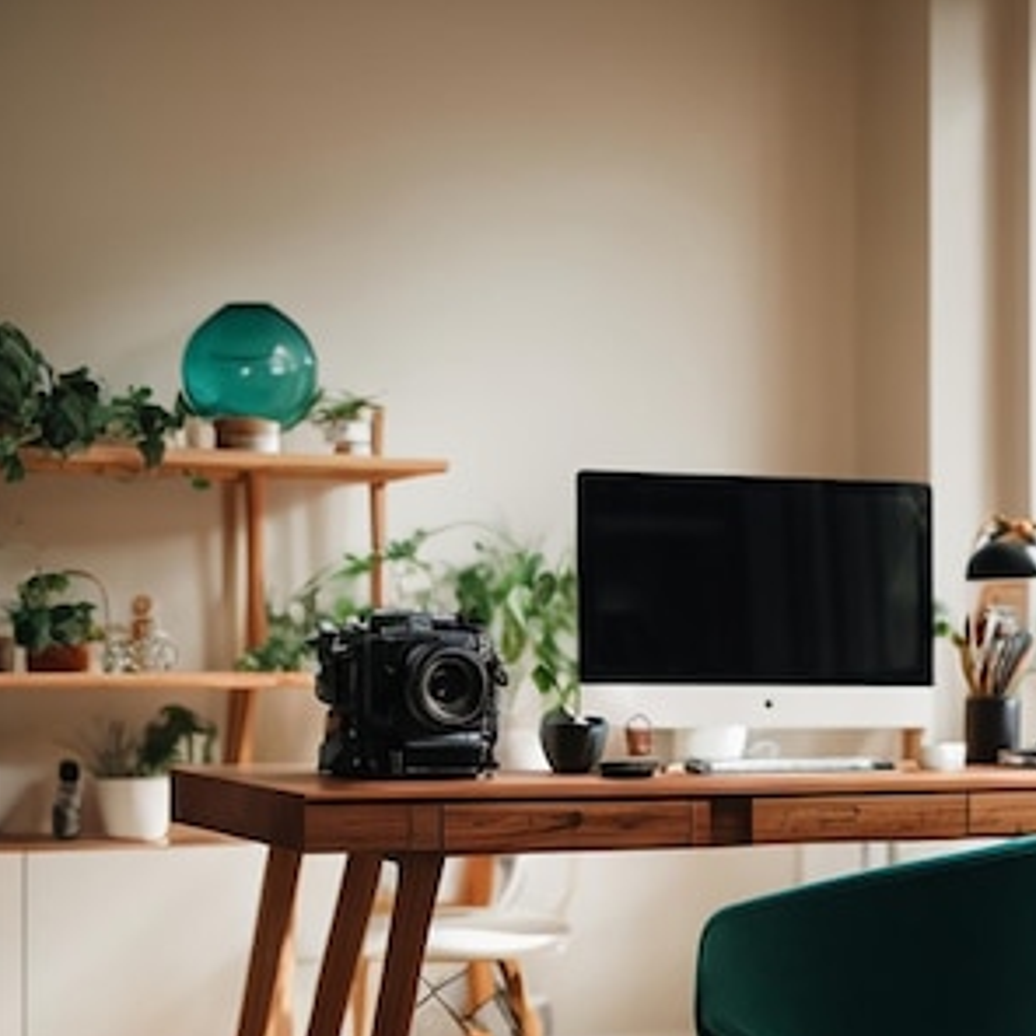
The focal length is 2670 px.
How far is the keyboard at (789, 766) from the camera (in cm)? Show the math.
Opposite edges: (684, 766), (895, 764)
Real size ≈ 33.0 cm
Apparent size = √((895 - 684)² + (766 - 764)²) = 211 px
Depth = focal length × real size / apparent size = 2670 × 33.0 / 211 = 417.6 cm
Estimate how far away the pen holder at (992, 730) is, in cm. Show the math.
Opposite edges: (992, 695), (992, 764)
Real size ≈ 11.6 cm
Apparent size = 764 - 695 = 69 px
Depth = focal length × real size / apparent size = 2670 × 11.6 / 69 = 448.9 cm
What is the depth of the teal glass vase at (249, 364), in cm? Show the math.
Opposite edges: (180, 366), (319, 366)
Real size ≈ 27.1 cm
Apparent size = 319 - 180 = 139 px
Depth = focal length × real size / apparent size = 2670 × 27.1 / 139 = 520.6 cm
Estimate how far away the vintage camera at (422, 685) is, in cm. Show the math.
Opposite edges: (314, 685), (507, 685)
Real size ≈ 27.6 cm
Apparent size = 507 - 314 = 193 px
Depth = focal length × real size / apparent size = 2670 × 27.6 / 193 = 381.8 cm
